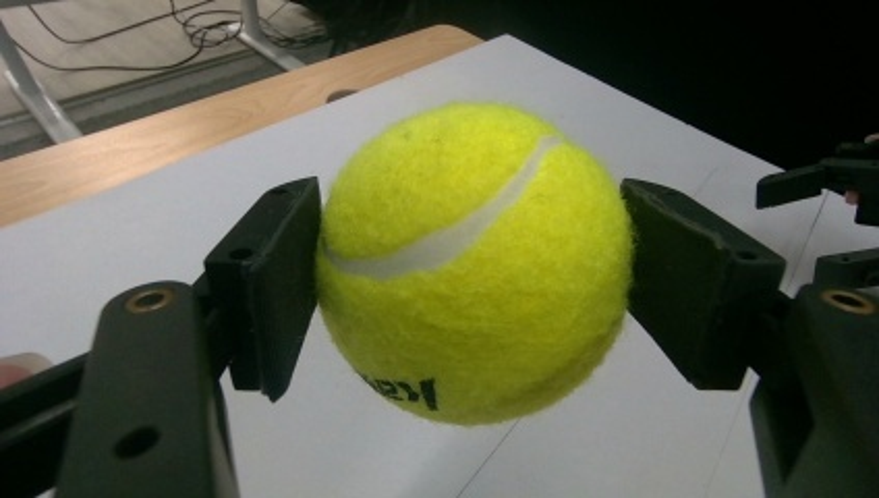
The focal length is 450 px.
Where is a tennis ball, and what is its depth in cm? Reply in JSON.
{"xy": [473, 260], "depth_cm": 6.4}
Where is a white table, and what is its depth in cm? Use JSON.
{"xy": [125, 250], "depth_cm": 27.5}
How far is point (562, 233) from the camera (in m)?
0.067
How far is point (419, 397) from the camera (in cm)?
7.4
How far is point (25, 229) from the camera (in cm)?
27.7
